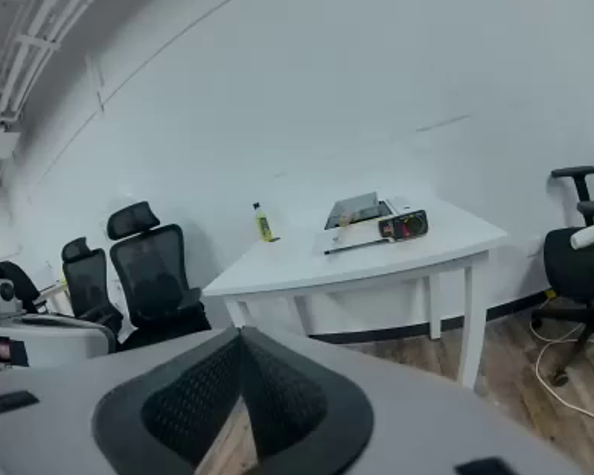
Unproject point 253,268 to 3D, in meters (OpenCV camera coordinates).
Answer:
(-0.163, 0.122, 0.872)

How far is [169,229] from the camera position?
133.0 centimetres

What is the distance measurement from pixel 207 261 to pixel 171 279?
298 mm

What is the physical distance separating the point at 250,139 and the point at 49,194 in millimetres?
3094

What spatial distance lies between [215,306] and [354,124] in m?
1.487

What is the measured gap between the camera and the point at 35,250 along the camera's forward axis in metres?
2.570

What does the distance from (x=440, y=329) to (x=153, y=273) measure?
1772 millimetres

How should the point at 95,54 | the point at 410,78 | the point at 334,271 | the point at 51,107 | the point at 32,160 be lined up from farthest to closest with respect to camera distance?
the point at 32,160
the point at 51,107
the point at 95,54
the point at 410,78
the point at 334,271

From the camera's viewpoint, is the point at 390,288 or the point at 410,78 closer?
the point at 410,78

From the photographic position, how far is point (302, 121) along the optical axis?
1.095 metres

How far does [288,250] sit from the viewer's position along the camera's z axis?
3.169 feet

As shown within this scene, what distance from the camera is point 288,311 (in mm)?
1436

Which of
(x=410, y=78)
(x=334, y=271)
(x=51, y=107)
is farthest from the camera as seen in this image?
(x=51, y=107)

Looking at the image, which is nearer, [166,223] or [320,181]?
[320,181]

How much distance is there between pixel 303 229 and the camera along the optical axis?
1225 mm

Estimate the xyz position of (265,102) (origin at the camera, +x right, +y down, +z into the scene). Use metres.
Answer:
(-0.141, -0.717, 1.099)

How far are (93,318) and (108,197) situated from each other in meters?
1.078

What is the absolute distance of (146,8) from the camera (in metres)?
0.976

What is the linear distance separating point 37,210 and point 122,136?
9.231 feet

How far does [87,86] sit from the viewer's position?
128.6 cm

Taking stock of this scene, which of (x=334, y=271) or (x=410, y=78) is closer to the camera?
(x=334, y=271)

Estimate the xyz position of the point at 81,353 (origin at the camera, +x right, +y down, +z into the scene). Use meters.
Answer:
(-0.150, 0.092, 0.113)

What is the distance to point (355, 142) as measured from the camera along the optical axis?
1077 millimetres
